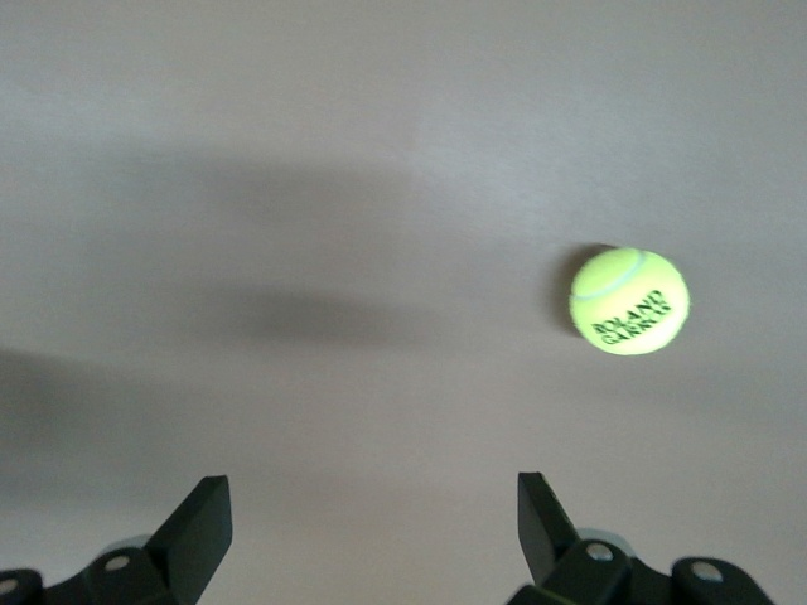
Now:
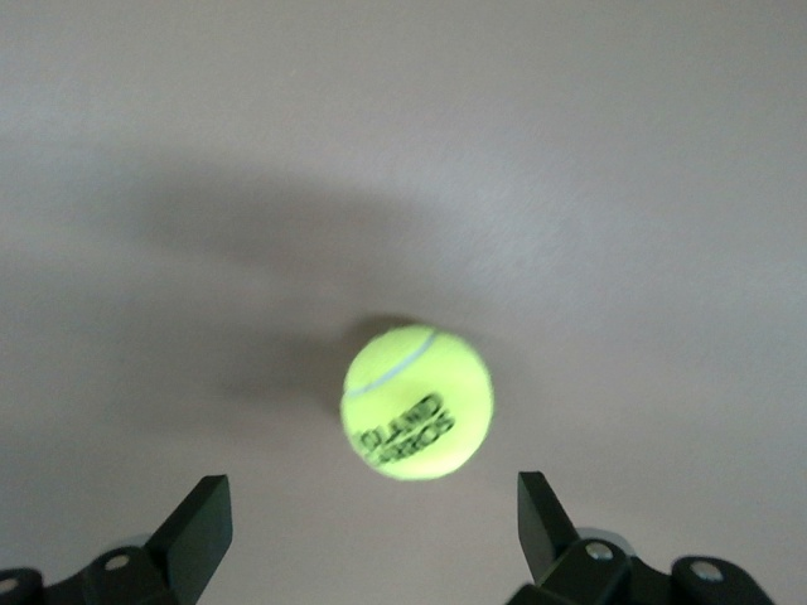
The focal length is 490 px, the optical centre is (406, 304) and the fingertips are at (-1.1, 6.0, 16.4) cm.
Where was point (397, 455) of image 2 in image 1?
[634, 333]
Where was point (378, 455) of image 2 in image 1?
[617, 335]
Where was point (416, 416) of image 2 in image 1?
[646, 306]
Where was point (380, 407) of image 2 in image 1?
[617, 303]
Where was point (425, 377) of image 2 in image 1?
[648, 280]
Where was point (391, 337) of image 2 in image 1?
[611, 255]
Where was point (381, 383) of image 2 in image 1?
[615, 286]
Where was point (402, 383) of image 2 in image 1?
[633, 285]
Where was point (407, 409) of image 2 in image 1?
[638, 302]
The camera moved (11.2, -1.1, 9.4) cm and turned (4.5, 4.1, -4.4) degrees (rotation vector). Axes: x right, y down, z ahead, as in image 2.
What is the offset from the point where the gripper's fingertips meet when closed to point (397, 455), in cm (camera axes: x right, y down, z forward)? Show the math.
Same point in image 1: (634, 333)
Lens distortion: small
Corrected for the turn = (634, 333) rotated by (-4.5, -4.1, 4.4) degrees = (590, 386)
Parallax in x = 590 - 397 = 193 px
Pixels from centre = 590 - 406 = 184 px
Depth = (focal length × move right - pixels from centre × move ahead) / parallax = (490 × 11.2 - 184 × 9.4) / 193 = (5488 - 1729.6) / 193 = 3758.4 / 193 = 19.5 cm
Right of the camera = (x - centre x) × depth / focal length = (397 - 406) × 19.5 / 490 = -0.4 cm
Down from the camera = (y - centre y) × depth / focal length = (455 - 304) × 19.5 / 490 = 6.0 cm
From the fingertips = (right, down, depth) - fingertips = (-0.4, 6.0, 19.5) - (-1.1, 6.0, 16.4) = (0.7, 0.0, 3.1) cm
Between the fingers? no
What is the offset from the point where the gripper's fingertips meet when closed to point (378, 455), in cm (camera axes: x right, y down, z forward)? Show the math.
Same point in image 1: (617, 335)
Lens distortion: small
Corrected for the turn = (617, 335) rotated by (-4.5, -4.1, 4.4) degrees = (574, 387)
Parallax in x = 574 - 378 = 196 px
Pixels from centre = 574 - 406 = 168 px
Depth = (focal length × move right - pixels from centre × move ahead) / parallax = (490 × 11.2 - 168 × 9.4) / 196 = (5488 - 1579.2) / 196 = 3908.8 / 196 = 19.9 cm
Right of the camera = (x - centre x) × depth / focal length = (378 - 406) × 19.9 / 490 = -1.1 cm
Down from the camera = (y - centre y) × depth / focal length = (455 - 304) × 19.9 / 490 = 6.1 cm
From the fingertips = (right, down, depth) - fingertips = (-1.1, 6.1, 19.9) - (-1.1, 6.0, 16.4) = (0.0, 0.1, 3.5) cm
Between the fingers? no
